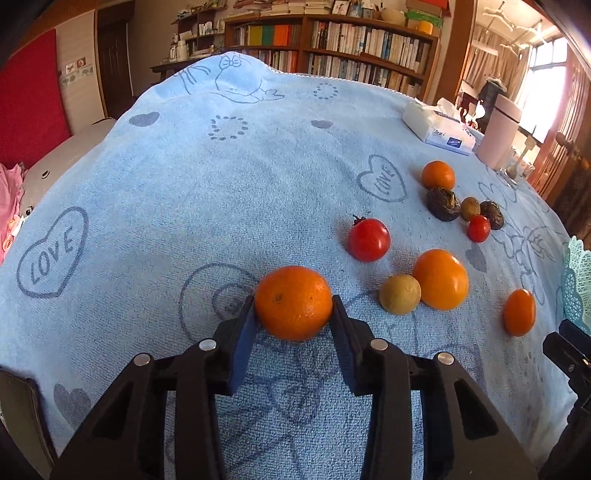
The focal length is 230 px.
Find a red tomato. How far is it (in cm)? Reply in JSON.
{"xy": [370, 240], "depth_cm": 13.9}
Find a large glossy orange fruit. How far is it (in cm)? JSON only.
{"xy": [294, 297], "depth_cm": 9.9}
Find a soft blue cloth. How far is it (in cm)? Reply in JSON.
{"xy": [241, 169], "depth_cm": 19.7}
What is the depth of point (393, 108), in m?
0.364
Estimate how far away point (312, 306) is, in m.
0.099
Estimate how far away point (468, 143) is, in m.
0.292
